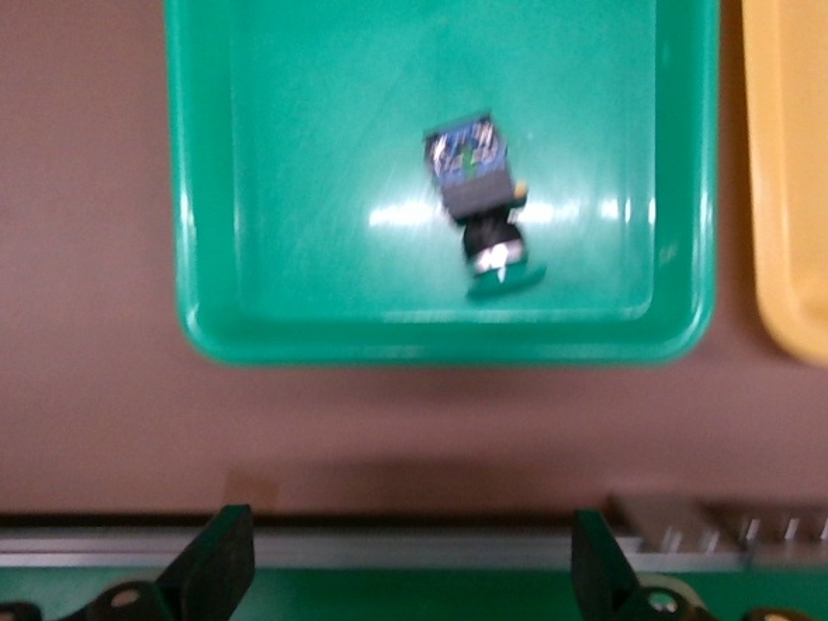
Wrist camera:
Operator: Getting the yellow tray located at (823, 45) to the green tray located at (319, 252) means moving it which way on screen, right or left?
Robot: left
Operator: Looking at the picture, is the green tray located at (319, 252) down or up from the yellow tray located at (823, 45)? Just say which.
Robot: down
